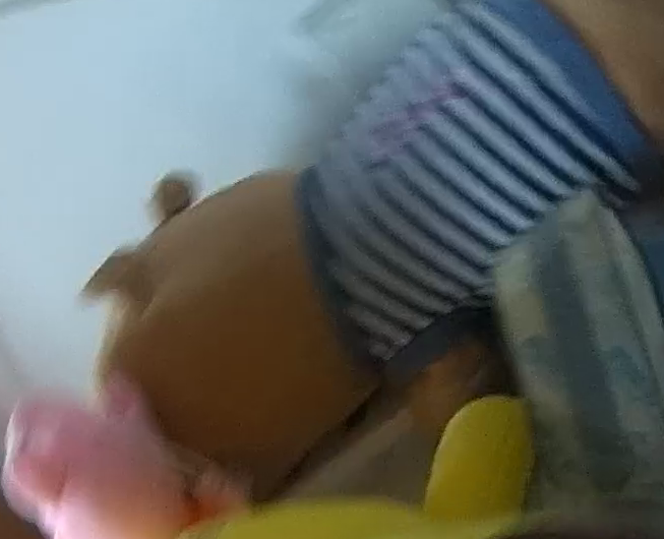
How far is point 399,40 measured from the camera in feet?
1.134

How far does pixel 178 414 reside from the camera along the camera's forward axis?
27.7 centimetres

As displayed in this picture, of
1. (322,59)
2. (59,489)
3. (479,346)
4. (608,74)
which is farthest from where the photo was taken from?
(322,59)

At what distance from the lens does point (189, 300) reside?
0.936ft

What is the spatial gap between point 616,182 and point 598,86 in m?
0.041

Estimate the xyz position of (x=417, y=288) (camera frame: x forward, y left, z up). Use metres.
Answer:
(0.268, -0.036, -0.008)

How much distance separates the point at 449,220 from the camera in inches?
9.92

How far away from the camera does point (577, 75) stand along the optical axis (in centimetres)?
21.6

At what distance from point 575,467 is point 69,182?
0.396 meters

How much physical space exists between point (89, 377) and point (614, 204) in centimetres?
48.3

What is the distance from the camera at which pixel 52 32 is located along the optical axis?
0.369 m

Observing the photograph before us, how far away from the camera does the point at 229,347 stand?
28.0cm

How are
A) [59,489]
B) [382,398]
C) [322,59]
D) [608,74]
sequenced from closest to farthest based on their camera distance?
[608,74]
[59,489]
[382,398]
[322,59]

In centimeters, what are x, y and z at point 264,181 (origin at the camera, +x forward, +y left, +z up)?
(32.1, 3.5, 4.6)

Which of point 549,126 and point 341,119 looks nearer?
point 549,126

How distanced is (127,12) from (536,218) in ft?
0.924

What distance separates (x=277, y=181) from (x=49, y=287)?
0.282 m

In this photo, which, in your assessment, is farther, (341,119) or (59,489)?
(341,119)

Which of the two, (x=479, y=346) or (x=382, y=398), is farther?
(x=382, y=398)

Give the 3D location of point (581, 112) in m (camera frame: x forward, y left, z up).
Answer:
(0.219, -0.090, 0.063)

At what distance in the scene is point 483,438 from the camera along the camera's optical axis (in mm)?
204

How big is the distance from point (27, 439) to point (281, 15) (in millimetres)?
266

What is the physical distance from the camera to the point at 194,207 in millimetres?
329
